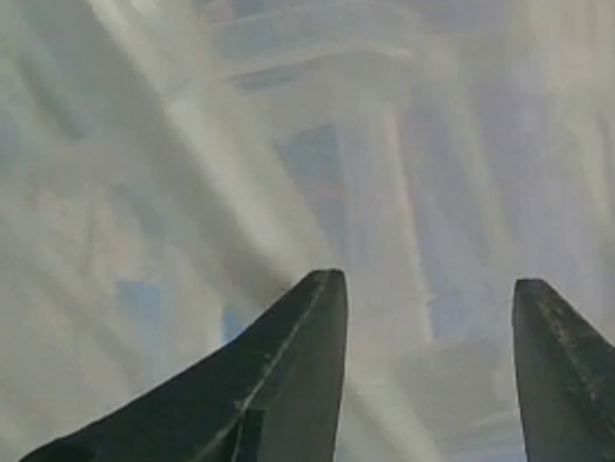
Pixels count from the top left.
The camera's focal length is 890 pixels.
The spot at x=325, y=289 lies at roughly 137 millimetres from the camera.
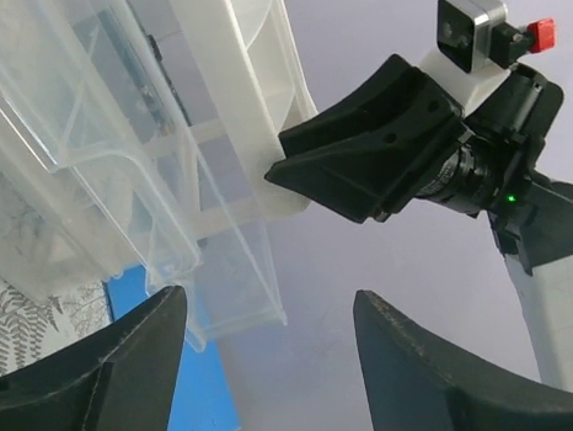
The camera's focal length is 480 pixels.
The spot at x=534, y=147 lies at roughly 370 millimetres from the camera.
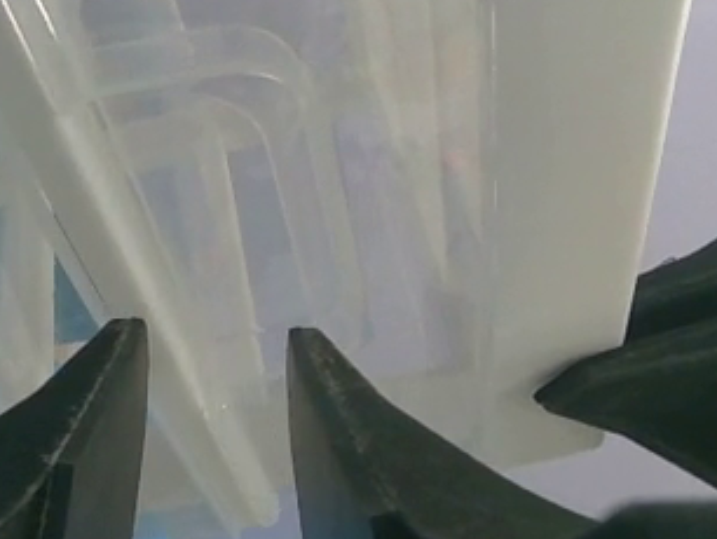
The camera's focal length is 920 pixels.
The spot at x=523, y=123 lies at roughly 144 millimetres from the camera.
